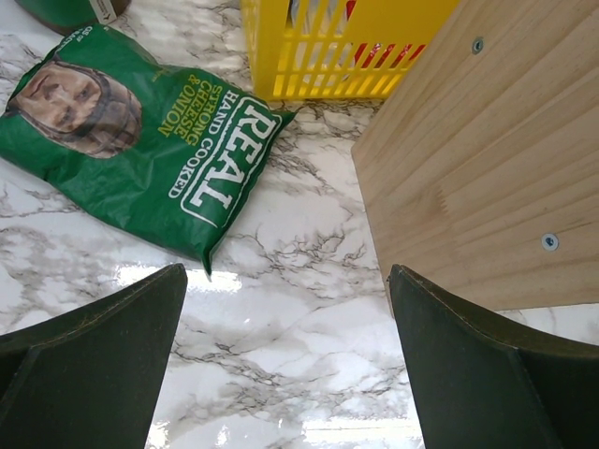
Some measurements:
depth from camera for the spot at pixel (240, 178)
About 35 centimetres
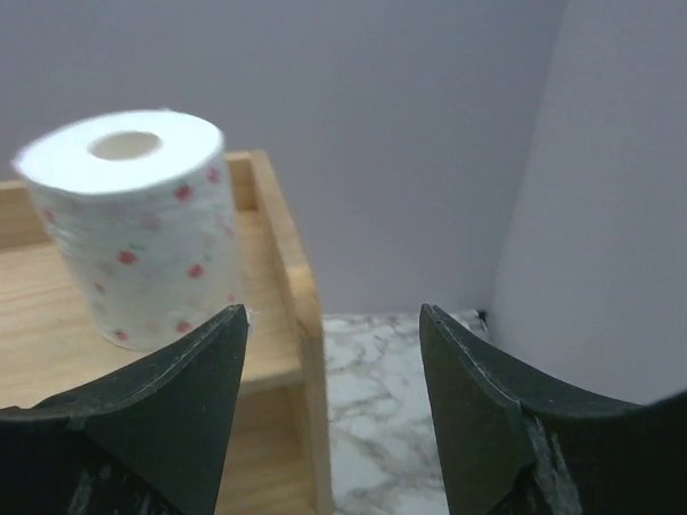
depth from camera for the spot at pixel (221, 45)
About 60 centimetres
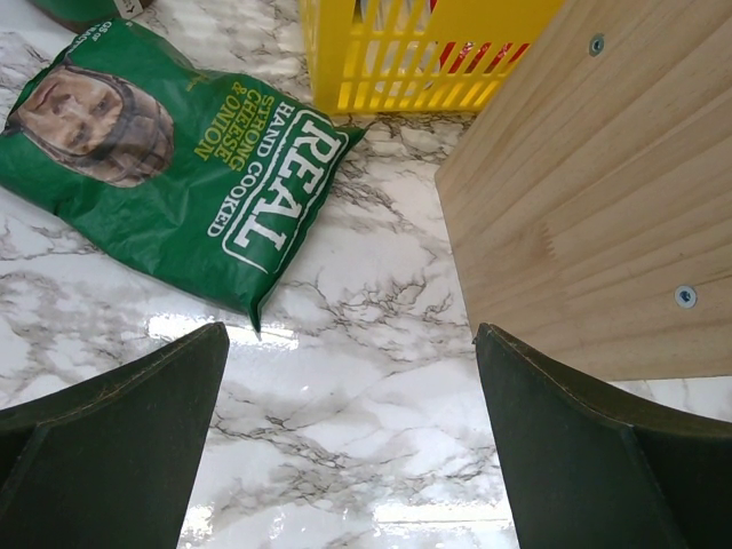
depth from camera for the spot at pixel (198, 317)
About 34 centimetres
